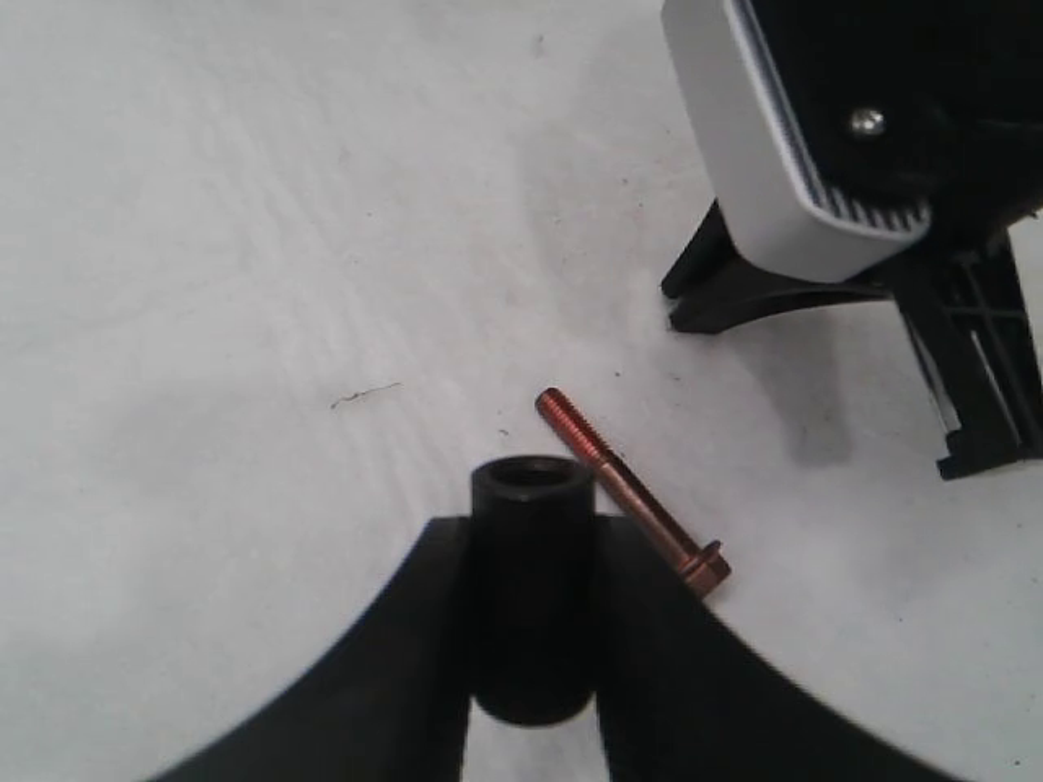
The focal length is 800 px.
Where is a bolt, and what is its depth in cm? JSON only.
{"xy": [628, 486], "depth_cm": 22.9}
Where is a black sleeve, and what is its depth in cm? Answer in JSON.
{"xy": [530, 595], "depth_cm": 10.4}
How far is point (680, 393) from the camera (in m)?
0.26
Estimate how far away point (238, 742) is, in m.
0.07
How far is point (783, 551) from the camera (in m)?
0.24
